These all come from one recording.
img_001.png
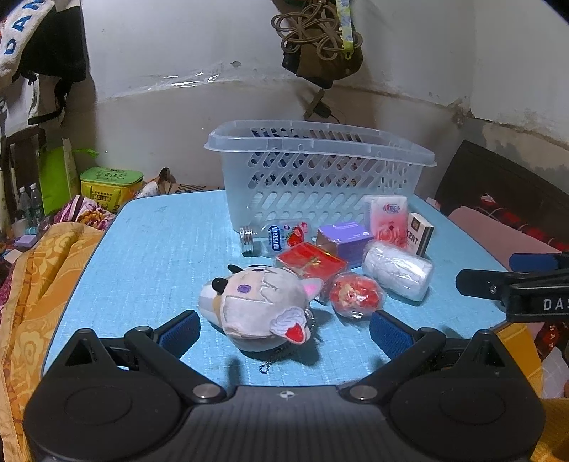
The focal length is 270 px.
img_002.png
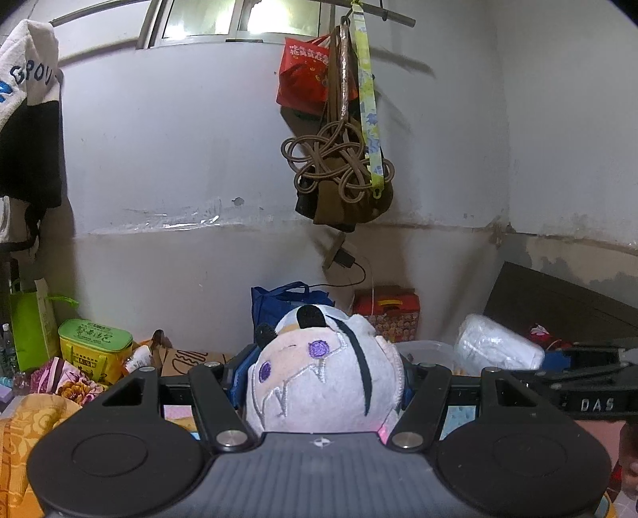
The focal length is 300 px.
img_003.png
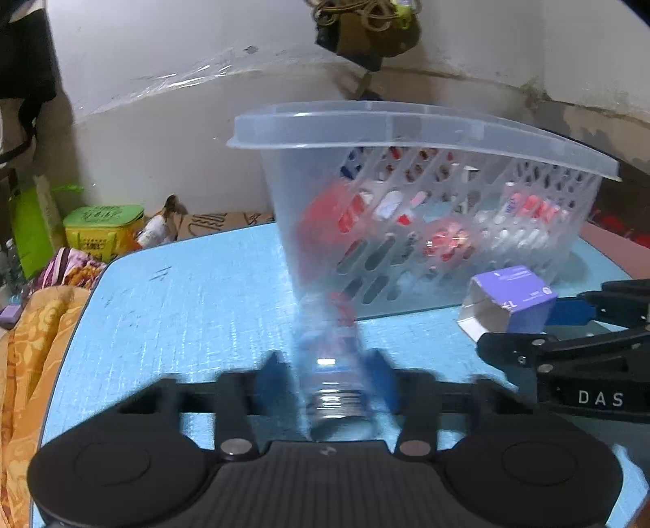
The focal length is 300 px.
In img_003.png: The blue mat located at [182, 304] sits 22 cm from the camera.
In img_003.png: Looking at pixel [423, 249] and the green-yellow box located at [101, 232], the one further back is the green-yellow box located at [101, 232].
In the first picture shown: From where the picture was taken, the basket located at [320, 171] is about 28 cm away.
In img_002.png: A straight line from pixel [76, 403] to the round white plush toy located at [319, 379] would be 92 cm long.
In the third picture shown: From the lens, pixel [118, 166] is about 75 cm away.
